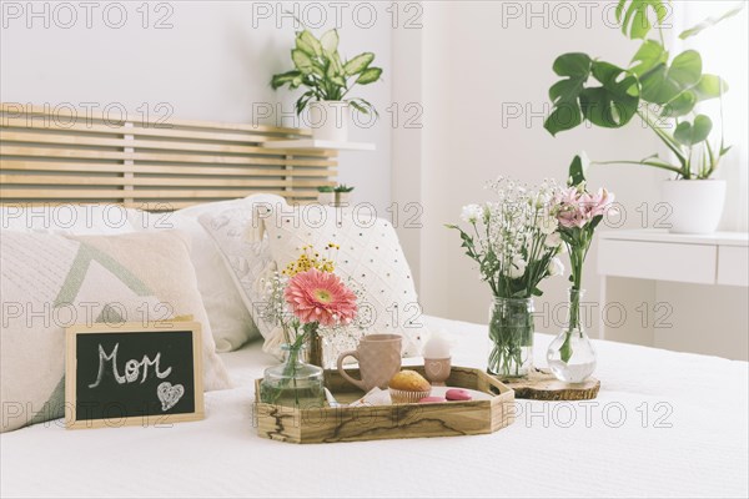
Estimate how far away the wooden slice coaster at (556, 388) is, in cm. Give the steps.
Opposite edges: (504, 383), (600, 383)
True size: about 19.0 cm
Size in pixels = 600 - 504 = 96 px
Focal length: about 790 px
Distance = focal length * true size / size in pixels = 790 * 19.0 / 96 = 156.4 cm
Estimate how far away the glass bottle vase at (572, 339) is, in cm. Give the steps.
Opposite edges: (570, 289), (590, 376)
True size: about 18.2 cm
Size in pixels = sqrt((590 - 570)^2 + (376 - 289)^2) = 89 px
Distance = focal length * true size / size in pixels = 790 * 18.2 / 89 = 161.6 cm
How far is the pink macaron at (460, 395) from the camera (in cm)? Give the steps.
Opposite edges: (444, 396), (471, 396)
True size: about 4.6 cm
Size in pixels = 471 - 444 = 27 px
Distance = focal length * true size / size in pixels = 790 * 4.6 / 27 = 134.6 cm
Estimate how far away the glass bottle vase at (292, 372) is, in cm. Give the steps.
Opposite edges: (261, 380), (324, 379)
True size: about 10.7 cm
Size in pixels = sqrt((324 - 261)^2 + (380 - 379)^2) = 63 px
Distance = focal length * true size / size in pixels = 790 * 10.7 / 63 = 134.2 cm
